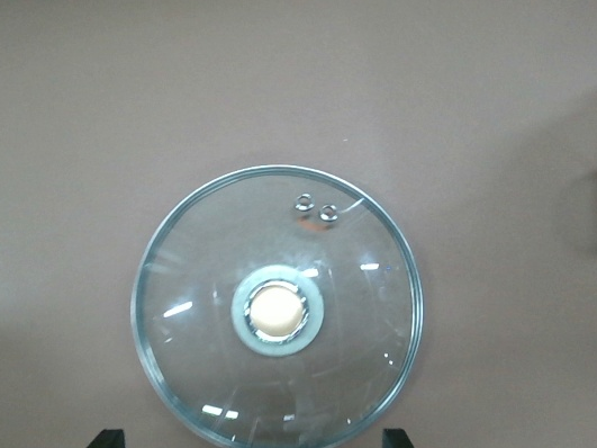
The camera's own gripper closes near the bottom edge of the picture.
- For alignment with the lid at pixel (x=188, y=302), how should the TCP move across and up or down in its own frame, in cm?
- Left 6.9 centimetres, then up 2.1 centimetres.
